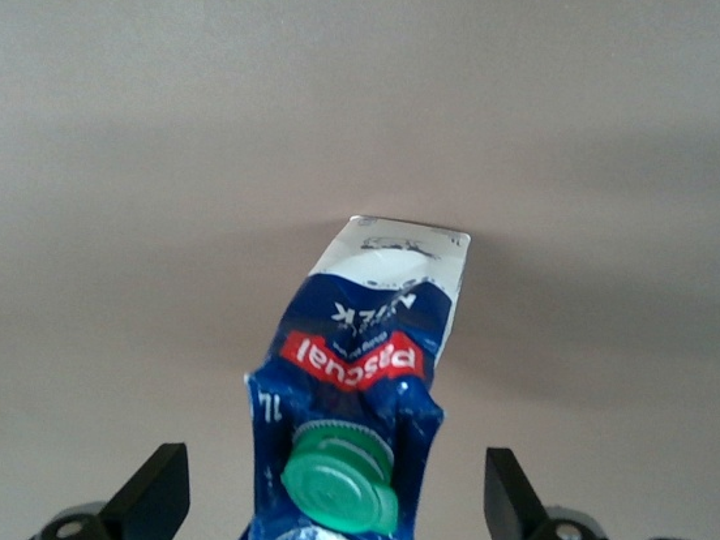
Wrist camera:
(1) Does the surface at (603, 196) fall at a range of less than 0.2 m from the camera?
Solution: no
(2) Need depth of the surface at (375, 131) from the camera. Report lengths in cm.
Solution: approx. 29.2 cm
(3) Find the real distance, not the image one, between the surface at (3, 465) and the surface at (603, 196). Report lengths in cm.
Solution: approx. 55.3 cm
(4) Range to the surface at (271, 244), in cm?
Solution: approx. 33.2 cm
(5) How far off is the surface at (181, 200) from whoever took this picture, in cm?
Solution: approx. 33.4 cm
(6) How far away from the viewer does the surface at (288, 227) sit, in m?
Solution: approx. 0.325 m
